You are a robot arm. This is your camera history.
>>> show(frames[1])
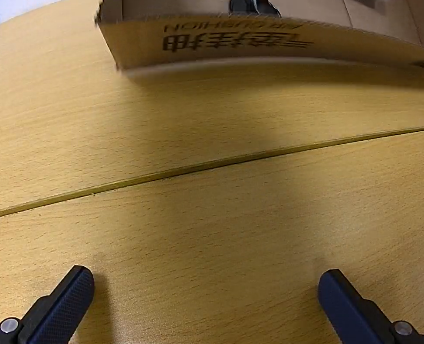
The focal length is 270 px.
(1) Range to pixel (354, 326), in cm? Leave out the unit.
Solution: 6.5
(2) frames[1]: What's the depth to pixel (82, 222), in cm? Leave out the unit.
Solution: 9.5
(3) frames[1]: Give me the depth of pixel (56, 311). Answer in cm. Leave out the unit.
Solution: 6.5
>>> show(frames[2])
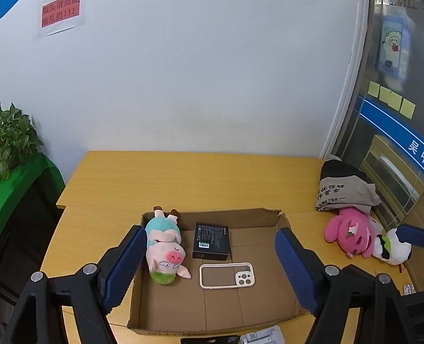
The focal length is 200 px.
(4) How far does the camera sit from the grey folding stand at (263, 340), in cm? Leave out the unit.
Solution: 35.1
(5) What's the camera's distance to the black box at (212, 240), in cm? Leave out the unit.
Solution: 55.5
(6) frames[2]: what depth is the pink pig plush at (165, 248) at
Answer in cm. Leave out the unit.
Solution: 46.3
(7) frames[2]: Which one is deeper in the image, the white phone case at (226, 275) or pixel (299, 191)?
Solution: pixel (299, 191)
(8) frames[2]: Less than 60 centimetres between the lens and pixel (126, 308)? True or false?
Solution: true
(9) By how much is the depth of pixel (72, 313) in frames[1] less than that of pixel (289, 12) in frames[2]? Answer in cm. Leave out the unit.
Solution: 51.7
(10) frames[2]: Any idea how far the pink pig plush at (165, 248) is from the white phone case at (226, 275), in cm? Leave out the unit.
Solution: 19.2
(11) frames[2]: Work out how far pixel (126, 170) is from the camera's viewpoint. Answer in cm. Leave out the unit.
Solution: 85.0
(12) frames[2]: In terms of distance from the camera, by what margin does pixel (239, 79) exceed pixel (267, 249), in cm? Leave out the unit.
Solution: 20.2
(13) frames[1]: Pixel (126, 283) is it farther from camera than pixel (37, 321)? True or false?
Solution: true
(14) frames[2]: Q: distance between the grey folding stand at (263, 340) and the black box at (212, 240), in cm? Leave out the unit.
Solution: 31.9
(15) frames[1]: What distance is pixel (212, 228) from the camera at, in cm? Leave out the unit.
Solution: 10.2
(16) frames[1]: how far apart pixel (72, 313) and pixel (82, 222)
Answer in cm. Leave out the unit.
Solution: 3.6
